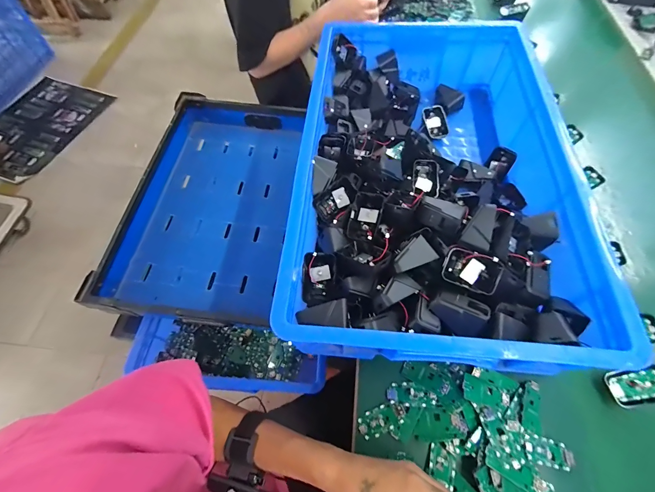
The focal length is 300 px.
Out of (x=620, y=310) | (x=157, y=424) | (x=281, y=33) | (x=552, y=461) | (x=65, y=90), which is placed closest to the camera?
(x=157, y=424)

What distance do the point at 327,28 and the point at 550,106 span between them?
0.44 m

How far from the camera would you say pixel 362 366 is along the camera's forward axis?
441 millimetres

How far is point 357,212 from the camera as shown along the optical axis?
1.450 ft

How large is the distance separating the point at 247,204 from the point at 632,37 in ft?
3.89

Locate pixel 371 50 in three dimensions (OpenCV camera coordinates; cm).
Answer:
(9.6, -42.6, 65.4)

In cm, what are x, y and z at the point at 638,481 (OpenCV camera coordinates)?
(38.5, 29.1, 36.5)

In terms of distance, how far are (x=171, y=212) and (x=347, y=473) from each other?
69.2cm

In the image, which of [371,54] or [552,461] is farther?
[371,54]

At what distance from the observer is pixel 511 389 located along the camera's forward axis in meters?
0.41

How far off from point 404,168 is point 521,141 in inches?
8.25

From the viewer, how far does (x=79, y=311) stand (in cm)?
128.6

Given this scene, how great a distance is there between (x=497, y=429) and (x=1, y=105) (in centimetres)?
271.7

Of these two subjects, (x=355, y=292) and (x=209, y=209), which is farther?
(x=209, y=209)

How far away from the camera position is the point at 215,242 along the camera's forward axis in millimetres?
733

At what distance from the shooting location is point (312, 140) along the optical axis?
470mm

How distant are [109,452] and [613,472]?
1.816ft

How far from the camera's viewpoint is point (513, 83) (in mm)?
571

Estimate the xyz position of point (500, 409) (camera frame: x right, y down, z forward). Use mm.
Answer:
(226, 213, 388)

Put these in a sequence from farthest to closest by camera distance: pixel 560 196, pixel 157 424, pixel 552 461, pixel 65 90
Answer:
pixel 65 90, pixel 560 196, pixel 552 461, pixel 157 424

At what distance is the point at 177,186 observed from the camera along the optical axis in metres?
0.81

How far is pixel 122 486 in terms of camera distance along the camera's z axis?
177 millimetres

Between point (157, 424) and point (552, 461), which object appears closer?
point (157, 424)
